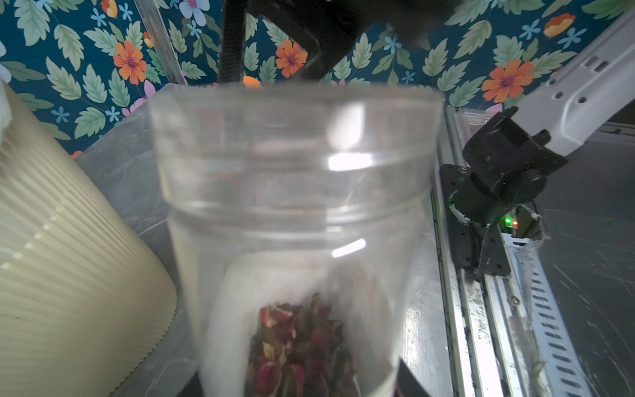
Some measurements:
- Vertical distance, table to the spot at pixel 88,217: 17 centimetres
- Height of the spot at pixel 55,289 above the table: 15 centimetres
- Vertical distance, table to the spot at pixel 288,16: 28 centimetres
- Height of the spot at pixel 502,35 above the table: 15 centimetres
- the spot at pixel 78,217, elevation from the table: 17 centimetres
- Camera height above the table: 31 centimetres
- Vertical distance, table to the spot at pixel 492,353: 0 centimetres
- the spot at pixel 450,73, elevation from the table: 8 centimetres
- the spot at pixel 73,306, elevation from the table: 12 centimetres
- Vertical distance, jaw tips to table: 21 centimetres
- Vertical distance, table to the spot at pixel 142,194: 0 centimetres
